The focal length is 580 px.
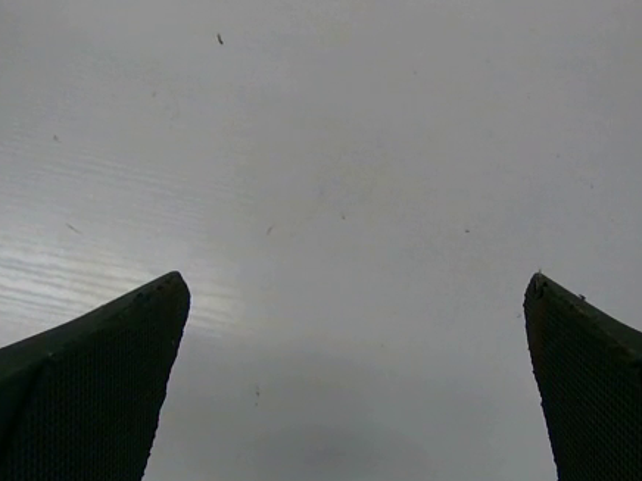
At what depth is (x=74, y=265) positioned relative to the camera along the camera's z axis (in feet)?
1.156

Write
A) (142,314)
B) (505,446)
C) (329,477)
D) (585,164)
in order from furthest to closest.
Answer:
(585,164) → (505,446) → (329,477) → (142,314)

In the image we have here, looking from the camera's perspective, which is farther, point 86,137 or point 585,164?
point 585,164

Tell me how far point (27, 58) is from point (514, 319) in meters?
0.365

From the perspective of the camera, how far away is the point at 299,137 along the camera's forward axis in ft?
1.299

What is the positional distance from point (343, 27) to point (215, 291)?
0.210 m

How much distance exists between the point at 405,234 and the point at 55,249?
22.0cm

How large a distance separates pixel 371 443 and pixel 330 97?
0.769 feet

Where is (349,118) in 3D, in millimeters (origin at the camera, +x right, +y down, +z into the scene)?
(20, -86, 406)

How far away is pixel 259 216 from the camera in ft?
1.252

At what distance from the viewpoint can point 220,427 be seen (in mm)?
356

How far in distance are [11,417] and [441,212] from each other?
353 mm

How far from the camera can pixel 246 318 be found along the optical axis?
0.369m

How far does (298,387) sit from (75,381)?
0.278 m

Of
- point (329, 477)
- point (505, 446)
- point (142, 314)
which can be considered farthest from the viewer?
point (505, 446)

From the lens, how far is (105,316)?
0.115m

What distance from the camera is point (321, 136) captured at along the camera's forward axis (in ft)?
1.311

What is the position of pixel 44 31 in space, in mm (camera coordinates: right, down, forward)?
(-171, -130, 370)

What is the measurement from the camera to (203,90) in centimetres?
38.6

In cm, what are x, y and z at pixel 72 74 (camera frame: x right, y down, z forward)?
(-15.4, -10.4, 36.9)

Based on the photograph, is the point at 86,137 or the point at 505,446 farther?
the point at 505,446

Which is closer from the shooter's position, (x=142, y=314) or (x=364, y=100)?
(x=142, y=314)

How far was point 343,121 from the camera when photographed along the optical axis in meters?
0.405
